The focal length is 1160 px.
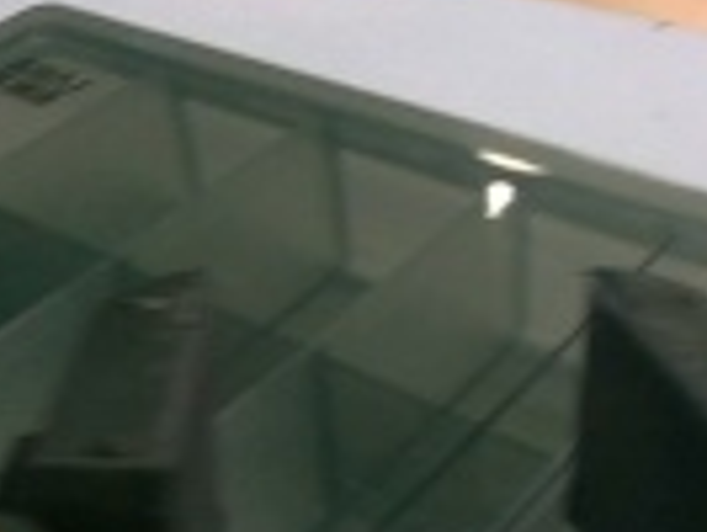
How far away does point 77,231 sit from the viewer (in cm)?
22.5

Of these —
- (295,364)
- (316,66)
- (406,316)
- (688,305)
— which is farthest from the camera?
(316,66)

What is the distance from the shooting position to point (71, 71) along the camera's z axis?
290 mm

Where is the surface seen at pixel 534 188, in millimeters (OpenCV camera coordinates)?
(35, -14, 227)

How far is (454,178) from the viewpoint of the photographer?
0.240 m

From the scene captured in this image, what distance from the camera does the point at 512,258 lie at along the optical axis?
23.3cm

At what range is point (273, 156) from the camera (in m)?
0.243

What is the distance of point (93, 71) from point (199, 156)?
3.4cm

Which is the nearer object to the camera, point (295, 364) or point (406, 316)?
point (295, 364)

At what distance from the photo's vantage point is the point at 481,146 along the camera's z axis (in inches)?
9.17

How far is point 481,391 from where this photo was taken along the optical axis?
7.07 inches

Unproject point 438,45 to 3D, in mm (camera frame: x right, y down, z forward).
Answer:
(26, -68, 373)

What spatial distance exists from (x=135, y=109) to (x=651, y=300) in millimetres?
193

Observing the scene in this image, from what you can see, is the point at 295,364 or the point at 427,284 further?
the point at 427,284

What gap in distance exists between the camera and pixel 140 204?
11.16 inches

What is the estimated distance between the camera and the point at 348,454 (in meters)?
0.199

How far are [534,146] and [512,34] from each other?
0.503 ft

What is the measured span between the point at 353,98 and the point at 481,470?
0.369ft

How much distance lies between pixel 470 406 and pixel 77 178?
128mm

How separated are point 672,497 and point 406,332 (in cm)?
11.6

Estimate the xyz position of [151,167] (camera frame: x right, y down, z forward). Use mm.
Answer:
(-49, -23, 283)

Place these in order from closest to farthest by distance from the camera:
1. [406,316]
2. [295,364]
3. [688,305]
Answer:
1. [688,305]
2. [295,364]
3. [406,316]

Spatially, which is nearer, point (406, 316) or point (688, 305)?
point (688, 305)
